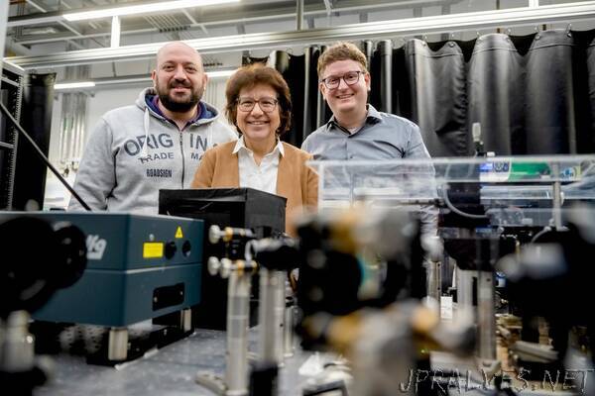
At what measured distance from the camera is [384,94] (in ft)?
8.75

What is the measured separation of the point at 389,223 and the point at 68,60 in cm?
275

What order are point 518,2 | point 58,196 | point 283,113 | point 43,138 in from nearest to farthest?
point 283,113, point 43,138, point 518,2, point 58,196

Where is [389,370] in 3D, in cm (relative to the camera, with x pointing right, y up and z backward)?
(9, -17, -42)

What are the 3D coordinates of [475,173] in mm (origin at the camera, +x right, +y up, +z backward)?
(371, 51, -902)

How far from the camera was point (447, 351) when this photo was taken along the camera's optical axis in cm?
45

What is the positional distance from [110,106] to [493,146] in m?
4.47

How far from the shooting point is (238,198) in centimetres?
100

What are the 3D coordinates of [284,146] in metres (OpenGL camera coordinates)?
(-0.05, 0.20, -1.67)

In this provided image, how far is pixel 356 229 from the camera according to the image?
495 mm

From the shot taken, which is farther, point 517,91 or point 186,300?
point 517,91

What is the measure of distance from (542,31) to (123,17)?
3613mm

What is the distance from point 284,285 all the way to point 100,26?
4519mm

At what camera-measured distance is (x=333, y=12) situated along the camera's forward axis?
3811 millimetres

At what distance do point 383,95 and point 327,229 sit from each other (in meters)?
2.30

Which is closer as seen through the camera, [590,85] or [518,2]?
[590,85]

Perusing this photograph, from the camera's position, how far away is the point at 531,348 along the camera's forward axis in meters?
0.61

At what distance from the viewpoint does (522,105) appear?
2559 mm

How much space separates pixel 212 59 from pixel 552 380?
4605 millimetres

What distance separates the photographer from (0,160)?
7.73 ft

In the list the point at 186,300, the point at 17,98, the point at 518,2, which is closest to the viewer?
the point at 186,300

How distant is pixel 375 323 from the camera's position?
1.48 feet
